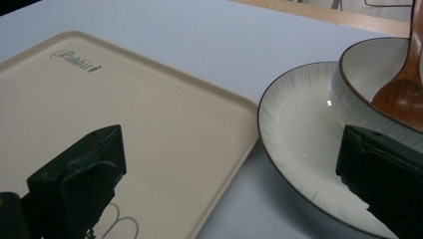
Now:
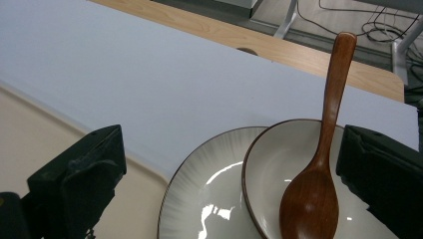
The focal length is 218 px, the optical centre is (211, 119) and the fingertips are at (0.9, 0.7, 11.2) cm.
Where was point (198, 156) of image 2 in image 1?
[281, 84]
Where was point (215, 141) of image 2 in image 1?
[296, 72]
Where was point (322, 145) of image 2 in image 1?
[411, 57]
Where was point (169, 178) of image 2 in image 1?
[257, 102]
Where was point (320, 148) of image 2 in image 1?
[409, 59]
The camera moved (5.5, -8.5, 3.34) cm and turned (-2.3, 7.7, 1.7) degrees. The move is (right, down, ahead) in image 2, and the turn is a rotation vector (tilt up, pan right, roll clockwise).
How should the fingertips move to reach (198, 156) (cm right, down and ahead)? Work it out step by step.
Match in image 1: (281, 84)
Lens distortion: small
Without the rotation = (281, 84) rotated by (2.3, -7.7, -1.7) degrees = (249, 75)
Shift in y = 75 - 156 = -81 px
Pixels from centre = 75 - 119 = -44 px
Depth = (focal length · move down - pixels from centre · move ahead) / shift = (218 · (-8.5) - (-44) · 3.34) / (-81) = (-1853 - (-146.96)) / (-81) = -1706.04 / (-81) = 21.1 cm
Right of the camera = (x - centre x) · depth / focal length = (198 - 211) · 21.1 / 218 = -1.3 cm
Down from the camera = (y - centre y) · depth / focal length = (156 - 119) · 21.1 / 218 = 3.6 cm
Offset = (right, down, depth) - fingertips = (-1.3, 3.6, 21.1) - (0.9, 0.7, 11.2) = (-2.2, 2.9, 9.9) cm
If I closed now, would that point be between the fingertips? no
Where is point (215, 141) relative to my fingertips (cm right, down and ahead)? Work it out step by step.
Match in image 1: (296, 72)
Lens distortion: small
Without the rotation = (296, 72) rotated by (2.3, -7.7, -1.7) degrees = (263, 63)
Shift in y = 63 - 141 = -78 px
Pixels from centre = 63 - 119 = -56 px
Depth = (focal length · move down - pixels from centre · move ahead) / shift = (218 · (-8.5) - (-56) · 3.34) / (-78) = (-1853 - (-187.04)) / (-78) = -1665.96 / (-78) = 21.4 cm
Right of the camera = (x - centre x) · depth / focal length = (215 - 211) · 21.4 / 218 = 0.4 cm
Down from the camera = (y - centre y) · depth / focal length = (141 - 119) · 21.4 / 218 = 2.2 cm
Offset = (right, down, depth) - fingertips = (0.4, 2.2, 21.4) - (0.9, 0.7, 11.2) = (-0.5, 1.5, 10.2) cm
If I closed now, would that point be between the fingertips? no
